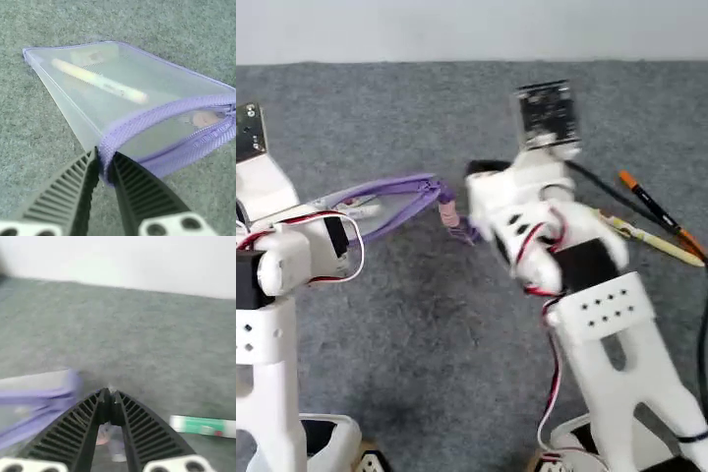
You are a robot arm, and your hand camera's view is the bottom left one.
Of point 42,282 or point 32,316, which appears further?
point 42,282

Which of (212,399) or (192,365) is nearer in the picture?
(212,399)

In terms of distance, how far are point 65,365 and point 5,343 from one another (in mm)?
133

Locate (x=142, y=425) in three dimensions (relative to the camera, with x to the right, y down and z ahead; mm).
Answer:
(11, 32, 98)

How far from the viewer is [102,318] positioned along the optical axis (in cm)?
40.9

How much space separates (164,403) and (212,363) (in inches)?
3.85

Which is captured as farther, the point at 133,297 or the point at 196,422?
the point at 133,297

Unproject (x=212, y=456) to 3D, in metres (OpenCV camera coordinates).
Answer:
(0.111, 0.120, 0.256)

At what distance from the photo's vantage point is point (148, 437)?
0.300ft

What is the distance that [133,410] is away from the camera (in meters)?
0.111

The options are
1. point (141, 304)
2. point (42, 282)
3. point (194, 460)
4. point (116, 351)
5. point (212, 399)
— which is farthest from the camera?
point (42, 282)

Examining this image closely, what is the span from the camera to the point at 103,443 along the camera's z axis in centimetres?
28.4

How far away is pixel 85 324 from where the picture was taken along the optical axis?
1.332 feet

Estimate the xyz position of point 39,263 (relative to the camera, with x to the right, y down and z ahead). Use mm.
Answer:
(-166, -191, 478)

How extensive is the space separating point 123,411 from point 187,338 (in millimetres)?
274

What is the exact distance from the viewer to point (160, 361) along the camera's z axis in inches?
13.37

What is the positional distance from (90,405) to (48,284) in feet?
1.442

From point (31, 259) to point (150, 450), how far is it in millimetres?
498

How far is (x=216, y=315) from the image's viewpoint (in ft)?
1.223

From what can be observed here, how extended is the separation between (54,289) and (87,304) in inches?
3.72

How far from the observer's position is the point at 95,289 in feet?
1.508

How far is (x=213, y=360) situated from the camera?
0.326 meters

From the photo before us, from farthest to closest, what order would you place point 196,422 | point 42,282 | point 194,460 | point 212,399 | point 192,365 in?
point 42,282, point 192,365, point 212,399, point 196,422, point 194,460
